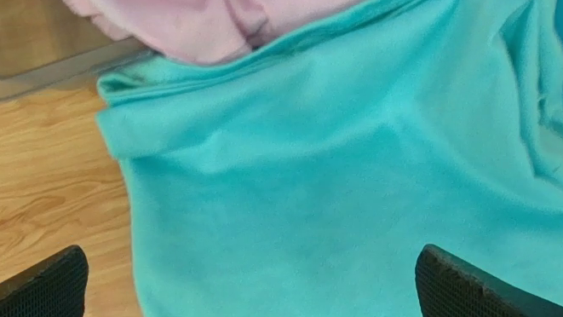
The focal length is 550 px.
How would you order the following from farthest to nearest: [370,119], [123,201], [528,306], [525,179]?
1. [123,201]
2. [370,119]
3. [525,179]
4. [528,306]

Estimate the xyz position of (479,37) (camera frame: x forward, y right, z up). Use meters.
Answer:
(0.254, 0.089, 0.054)

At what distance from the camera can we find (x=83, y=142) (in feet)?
1.21

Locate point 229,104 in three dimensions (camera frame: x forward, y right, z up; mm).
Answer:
(275, -26, 27)

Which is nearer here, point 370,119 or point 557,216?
point 557,216

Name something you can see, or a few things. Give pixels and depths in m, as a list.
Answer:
- mint green shirt [359,202]: 0.291 m

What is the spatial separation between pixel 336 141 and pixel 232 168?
5.7 cm

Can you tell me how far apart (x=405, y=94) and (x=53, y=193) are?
0.24 meters

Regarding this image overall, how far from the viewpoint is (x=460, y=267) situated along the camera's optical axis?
4.79 inches

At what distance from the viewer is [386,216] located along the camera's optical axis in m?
0.29

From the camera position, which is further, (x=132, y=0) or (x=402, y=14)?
(x=132, y=0)

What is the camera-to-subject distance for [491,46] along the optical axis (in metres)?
0.25

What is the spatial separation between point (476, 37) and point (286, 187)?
118mm

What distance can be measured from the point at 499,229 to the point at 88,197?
25.5 centimetres

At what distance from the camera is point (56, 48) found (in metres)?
0.38

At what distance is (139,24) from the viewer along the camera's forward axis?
0.28 m

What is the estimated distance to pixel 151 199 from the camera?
29.2 cm

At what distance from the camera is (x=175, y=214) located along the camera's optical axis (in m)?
0.29
